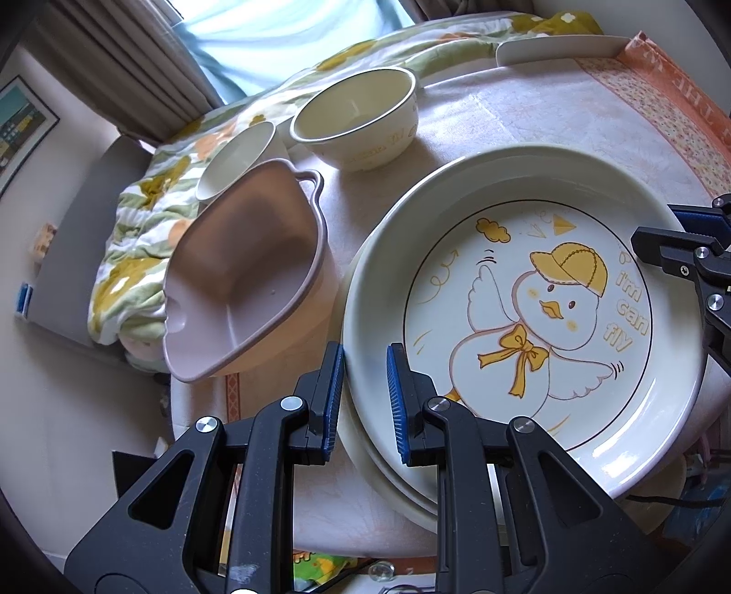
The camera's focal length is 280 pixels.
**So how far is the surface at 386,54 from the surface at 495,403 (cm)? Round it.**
Around 101 cm.

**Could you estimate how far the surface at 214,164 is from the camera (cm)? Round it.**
Around 28 cm.

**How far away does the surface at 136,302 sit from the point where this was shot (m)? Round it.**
Around 0.49 m.

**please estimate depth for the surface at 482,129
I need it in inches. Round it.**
Around 8 in.

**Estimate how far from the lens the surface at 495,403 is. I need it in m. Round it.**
Around 0.11 m.

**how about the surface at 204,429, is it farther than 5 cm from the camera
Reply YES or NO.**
YES.

